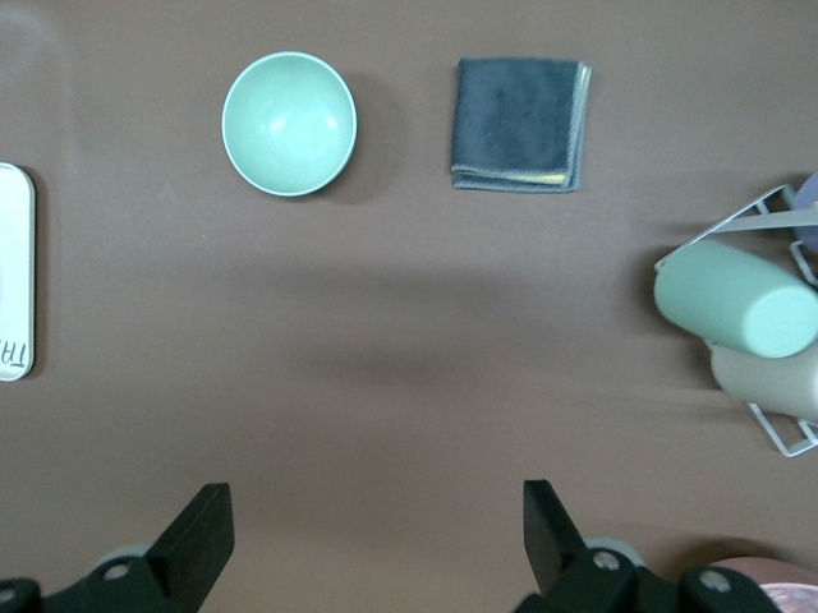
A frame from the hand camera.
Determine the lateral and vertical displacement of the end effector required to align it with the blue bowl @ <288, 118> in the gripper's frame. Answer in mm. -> Left by 114 millimeters, then up by 216 millimeters.
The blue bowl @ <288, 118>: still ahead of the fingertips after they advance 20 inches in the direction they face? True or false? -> False.
